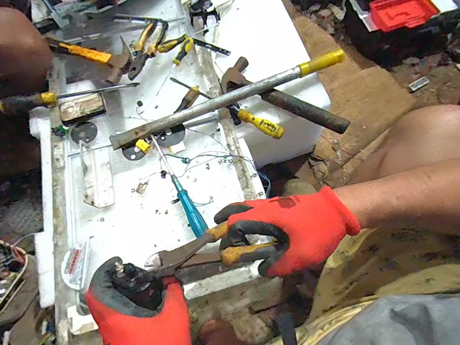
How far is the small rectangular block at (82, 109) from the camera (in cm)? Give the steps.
Opposite edges: (59, 115), (104, 102)
Actual size across the view ≈ 10.6 cm
Size in the image = √((104 − 59)² + (115 − 102)²) = 47 px
Focal length ≈ 240 px
Depth = focal length × actual size / size in the image = 240 × 10.6 / 47 = 54.1 cm
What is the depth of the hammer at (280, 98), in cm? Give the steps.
Opposite edges: (221, 77), (349, 122)
Actual size across the view ≈ 30.9 cm
Size in the image = √((349 − 221)² + (122 − 77)²) = 136 px
Depth = focal length × actual size / size in the image = 240 × 30.9 / 136 = 54.5 cm
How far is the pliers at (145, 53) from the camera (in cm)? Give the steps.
Opposite edges: (168, 25), (128, 70)
Actual size across the view ≈ 15.1 cm
Size in the image = √((168 − 128)² + (70 − 25)²) = 60 px
Depth = focal length × actual size / size in the image = 240 × 15.1 / 60 = 60.4 cm
